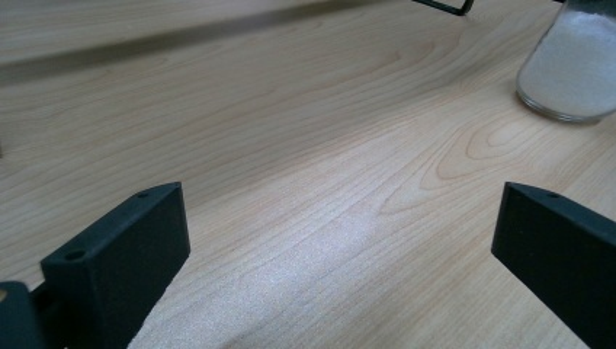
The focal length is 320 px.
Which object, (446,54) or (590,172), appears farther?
(446,54)

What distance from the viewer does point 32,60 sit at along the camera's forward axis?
6.42 inches

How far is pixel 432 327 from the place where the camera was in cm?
7.5

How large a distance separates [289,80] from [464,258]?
0.374 feet

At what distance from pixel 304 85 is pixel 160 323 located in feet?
0.40

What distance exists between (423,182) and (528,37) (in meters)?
0.19

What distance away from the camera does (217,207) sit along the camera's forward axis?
0.10 meters

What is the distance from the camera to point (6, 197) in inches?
3.78

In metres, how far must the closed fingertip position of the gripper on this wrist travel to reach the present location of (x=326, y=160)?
0.01

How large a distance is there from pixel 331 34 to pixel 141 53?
117 mm

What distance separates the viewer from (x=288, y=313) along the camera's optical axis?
0.248 ft

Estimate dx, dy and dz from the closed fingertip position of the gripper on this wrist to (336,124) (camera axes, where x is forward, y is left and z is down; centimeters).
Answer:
(2.0, -0.2, -2.9)

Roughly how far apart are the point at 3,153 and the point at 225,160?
7.7 cm

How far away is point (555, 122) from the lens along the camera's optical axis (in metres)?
0.14

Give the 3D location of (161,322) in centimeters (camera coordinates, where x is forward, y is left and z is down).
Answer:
(7.2, 3.4, 3.4)

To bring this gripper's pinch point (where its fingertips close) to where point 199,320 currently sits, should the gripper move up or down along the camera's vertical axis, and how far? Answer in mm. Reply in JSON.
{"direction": "down", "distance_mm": 26}

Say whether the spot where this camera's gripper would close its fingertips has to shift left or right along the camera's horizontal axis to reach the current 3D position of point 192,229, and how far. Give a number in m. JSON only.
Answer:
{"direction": "left", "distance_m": 0.043}

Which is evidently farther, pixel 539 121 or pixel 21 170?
pixel 539 121

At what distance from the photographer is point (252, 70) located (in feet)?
0.54

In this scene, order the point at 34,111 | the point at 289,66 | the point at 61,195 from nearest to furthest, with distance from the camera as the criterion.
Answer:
the point at 61,195, the point at 34,111, the point at 289,66

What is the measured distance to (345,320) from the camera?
0.07m

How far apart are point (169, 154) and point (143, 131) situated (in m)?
0.02

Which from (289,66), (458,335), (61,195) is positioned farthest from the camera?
(289,66)

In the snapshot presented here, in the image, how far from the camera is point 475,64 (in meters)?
0.18

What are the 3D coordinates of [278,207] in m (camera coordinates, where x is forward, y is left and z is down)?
(0.099, 0.009, 0.010)

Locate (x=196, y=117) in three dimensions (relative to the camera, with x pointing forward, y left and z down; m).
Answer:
(0.133, 0.047, -0.024)

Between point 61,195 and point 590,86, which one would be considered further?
point 590,86
